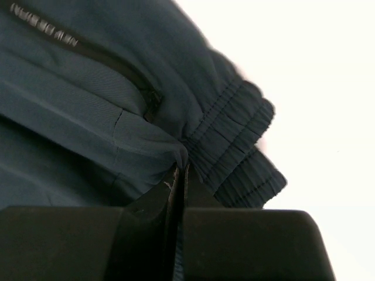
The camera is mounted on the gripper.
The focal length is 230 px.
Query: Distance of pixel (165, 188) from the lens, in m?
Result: Roughly 0.099 m from the viewpoint.
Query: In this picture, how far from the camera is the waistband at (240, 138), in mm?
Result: About 168 mm.
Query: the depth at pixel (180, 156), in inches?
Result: About 5.9 in from the camera.
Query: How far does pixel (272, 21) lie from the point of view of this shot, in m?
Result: It's about 0.169 m away.
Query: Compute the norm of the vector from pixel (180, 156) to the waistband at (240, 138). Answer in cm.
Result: That's roughly 4.7 cm.
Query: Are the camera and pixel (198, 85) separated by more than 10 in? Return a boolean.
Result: false
